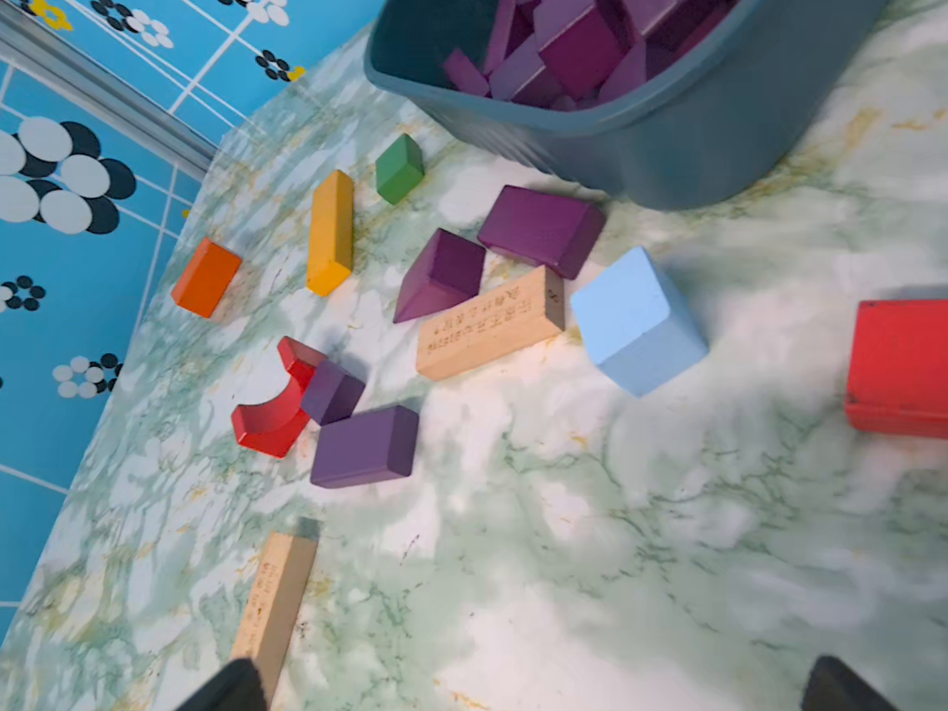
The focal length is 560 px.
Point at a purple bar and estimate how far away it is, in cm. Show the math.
Location: (539, 227)
Endpoints: (528, 261), (555, 195)
Span in pixels = √((555 − 528)² + (261 − 195)²) = 71 px
True span ≈ 2.9 cm
Depth = focal length × true span / span in pixels = 560 × 2.9 / 71 = 22.9 cm
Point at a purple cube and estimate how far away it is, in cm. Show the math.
Location: (367, 446)
Endpoints: (357, 415), (370, 483)
Span in pixels = √((370 − 357)² + (483 − 415)²) = 69 px
True span ≈ 3.2 cm
Depth = focal length × true span / span in pixels = 560 × 3.2 / 69 = 26.0 cm
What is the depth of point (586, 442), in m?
0.201
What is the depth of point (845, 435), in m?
0.152
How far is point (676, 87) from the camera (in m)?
0.146
